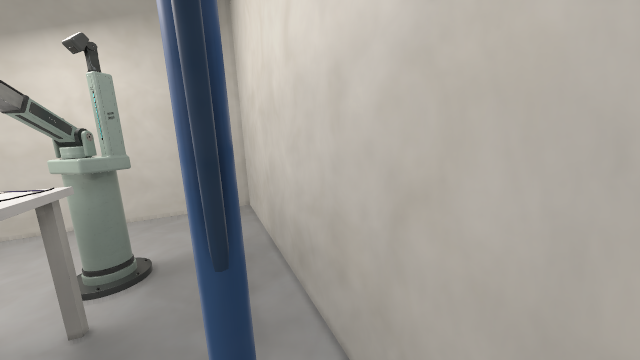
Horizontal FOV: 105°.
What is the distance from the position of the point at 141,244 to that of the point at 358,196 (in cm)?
247.6

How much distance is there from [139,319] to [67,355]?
27.8 cm

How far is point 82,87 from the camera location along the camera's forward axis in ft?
9.02

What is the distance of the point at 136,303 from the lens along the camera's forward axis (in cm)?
148.4

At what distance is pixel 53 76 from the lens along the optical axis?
8.683 feet

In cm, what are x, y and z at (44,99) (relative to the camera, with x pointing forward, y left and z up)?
(264.3, 293.6, 85.8)

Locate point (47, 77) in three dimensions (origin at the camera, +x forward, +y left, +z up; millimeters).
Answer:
(2629, 2889, 1087)

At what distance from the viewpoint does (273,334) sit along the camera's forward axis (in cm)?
119.2

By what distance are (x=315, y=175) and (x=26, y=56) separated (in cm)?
353.2

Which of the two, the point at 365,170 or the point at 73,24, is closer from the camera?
the point at 365,170

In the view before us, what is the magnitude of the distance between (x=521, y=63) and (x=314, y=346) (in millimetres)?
1225

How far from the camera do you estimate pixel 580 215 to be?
1.054 ft

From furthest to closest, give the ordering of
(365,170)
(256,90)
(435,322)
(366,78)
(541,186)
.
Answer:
(256,90) → (365,170) → (366,78) → (435,322) → (541,186)

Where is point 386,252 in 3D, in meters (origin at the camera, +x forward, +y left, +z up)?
(0.715, -0.192, -0.209)

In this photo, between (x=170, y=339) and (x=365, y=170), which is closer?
(x=365, y=170)

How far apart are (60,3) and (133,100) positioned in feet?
3.57

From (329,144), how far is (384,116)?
0.35m

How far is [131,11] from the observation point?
2.83 meters

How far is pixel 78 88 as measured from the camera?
2738 millimetres

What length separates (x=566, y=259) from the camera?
33.9 cm

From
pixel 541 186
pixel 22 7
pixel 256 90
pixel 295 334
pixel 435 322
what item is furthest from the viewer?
pixel 22 7

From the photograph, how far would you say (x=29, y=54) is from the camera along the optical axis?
2.55 meters

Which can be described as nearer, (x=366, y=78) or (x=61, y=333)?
(x=366, y=78)
